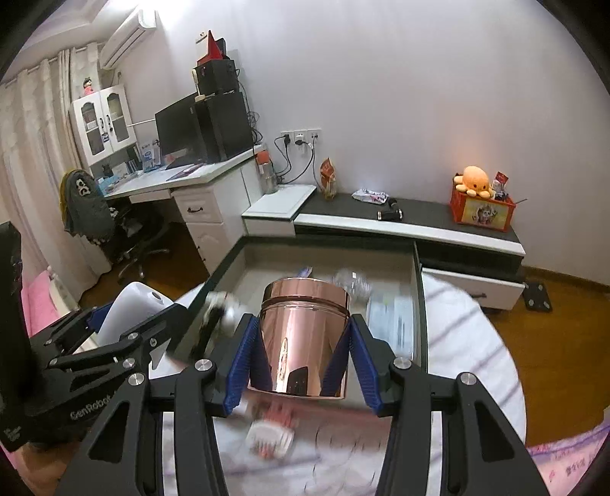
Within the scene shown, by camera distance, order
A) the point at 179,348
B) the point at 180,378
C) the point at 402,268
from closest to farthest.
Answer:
the point at 180,378
the point at 179,348
the point at 402,268

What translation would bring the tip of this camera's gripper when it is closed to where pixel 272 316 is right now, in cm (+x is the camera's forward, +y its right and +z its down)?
(-2.6, -1.4, -1.2)

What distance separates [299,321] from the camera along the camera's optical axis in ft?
0.325

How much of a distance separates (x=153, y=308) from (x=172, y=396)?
0.088 m

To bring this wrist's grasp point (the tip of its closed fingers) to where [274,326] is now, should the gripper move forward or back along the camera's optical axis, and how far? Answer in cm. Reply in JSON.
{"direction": "back", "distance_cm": 3.0}

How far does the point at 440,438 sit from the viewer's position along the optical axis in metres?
0.152

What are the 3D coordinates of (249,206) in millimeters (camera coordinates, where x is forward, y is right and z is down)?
(1289, -291, -308)

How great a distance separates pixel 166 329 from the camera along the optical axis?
12.2 cm

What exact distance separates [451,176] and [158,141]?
7.309 feet

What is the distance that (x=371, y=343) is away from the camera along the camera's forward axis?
0.288ft

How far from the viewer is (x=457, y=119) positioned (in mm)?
810

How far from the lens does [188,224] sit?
1.206 metres

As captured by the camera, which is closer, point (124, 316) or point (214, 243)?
point (124, 316)

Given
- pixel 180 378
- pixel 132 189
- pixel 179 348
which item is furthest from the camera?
pixel 132 189

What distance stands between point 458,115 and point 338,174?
77.3 centimetres

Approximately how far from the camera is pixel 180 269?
1670mm

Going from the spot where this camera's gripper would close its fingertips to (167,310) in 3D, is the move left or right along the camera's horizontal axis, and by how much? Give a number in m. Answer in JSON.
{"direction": "left", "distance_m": 0.085}

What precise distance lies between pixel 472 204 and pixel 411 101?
579 mm

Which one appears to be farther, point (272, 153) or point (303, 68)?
point (272, 153)

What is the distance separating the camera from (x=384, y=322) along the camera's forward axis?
0.806ft

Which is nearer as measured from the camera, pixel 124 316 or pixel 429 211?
pixel 124 316

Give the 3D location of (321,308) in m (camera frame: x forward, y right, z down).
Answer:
(0.103, 0.009, 0.021)

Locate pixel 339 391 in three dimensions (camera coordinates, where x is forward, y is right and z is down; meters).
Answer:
(0.093, 0.017, 0.058)

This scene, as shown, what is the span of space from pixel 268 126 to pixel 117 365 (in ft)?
4.745

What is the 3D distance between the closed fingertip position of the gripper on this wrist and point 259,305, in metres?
0.216

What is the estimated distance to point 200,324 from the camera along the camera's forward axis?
11.34 inches

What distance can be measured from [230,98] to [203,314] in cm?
121.4
